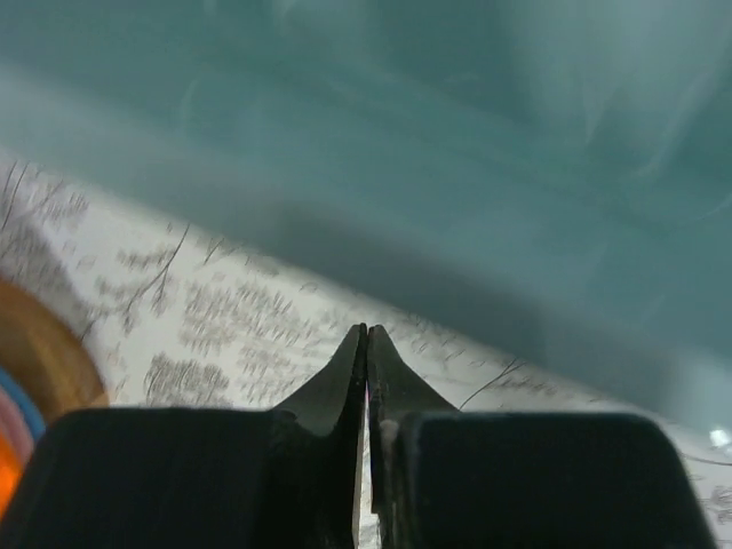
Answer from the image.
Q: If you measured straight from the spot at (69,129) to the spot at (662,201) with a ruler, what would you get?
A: 27.2 centimeters
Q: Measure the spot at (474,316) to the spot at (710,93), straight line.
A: 12.9 centimeters
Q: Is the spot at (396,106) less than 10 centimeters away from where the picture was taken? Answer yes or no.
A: no
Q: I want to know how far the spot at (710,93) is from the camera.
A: 16.9 centimeters
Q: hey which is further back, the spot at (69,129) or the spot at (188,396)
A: the spot at (188,396)
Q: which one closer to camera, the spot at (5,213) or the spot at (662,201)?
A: the spot at (662,201)
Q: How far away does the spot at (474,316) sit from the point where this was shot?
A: 21.6 centimeters
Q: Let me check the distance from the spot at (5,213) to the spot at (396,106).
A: 21.4 centimeters
